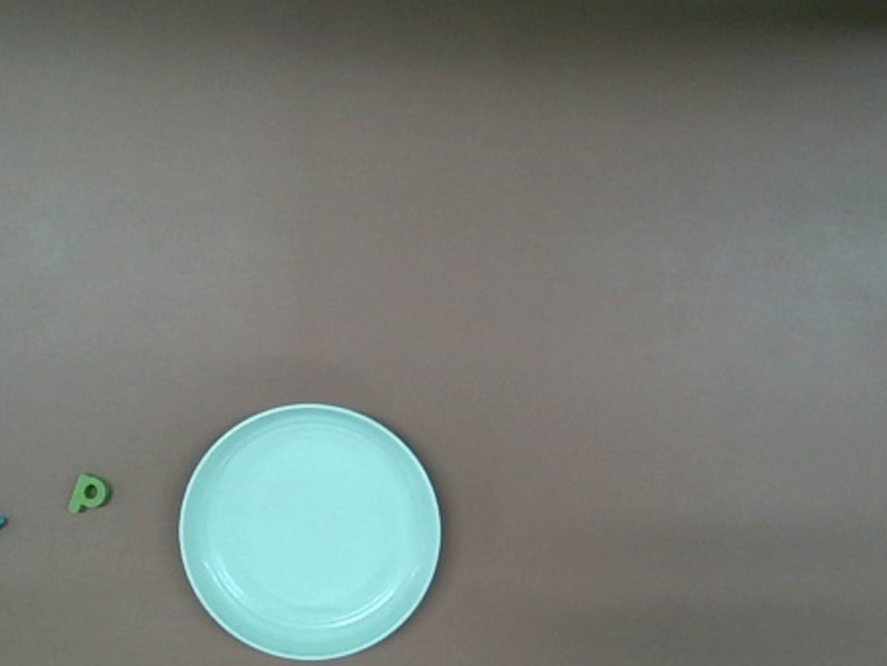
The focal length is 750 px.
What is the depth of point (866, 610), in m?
0.610
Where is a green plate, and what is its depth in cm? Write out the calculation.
Pixel: (311, 529)
Edge pixels: (179, 532), (441, 532)
Span in pixels = 441 - 179 = 262 px
True span ≈ 20.0 cm
Distance = focal length × true span / span in pixels = 750 × 20.0 / 262 = 57.3 cm
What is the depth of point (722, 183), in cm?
57.8
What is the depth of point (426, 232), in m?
0.578
